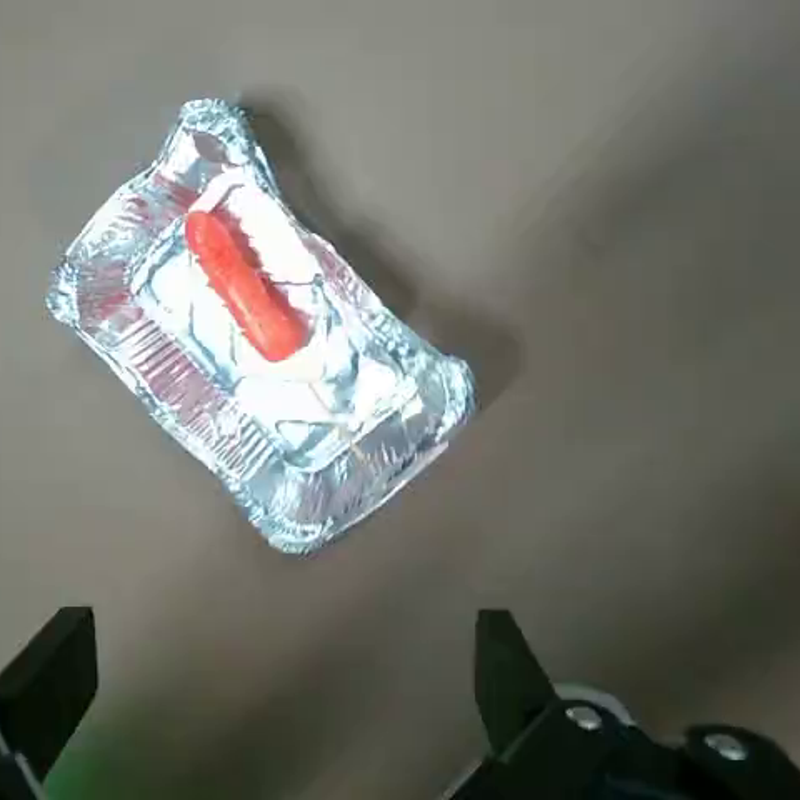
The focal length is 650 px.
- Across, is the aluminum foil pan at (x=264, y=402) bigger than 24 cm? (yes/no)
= no
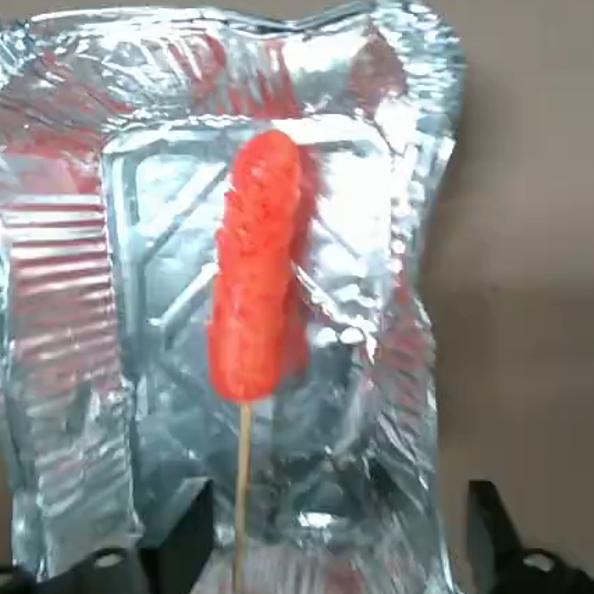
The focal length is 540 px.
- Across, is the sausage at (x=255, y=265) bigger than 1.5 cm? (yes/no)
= yes
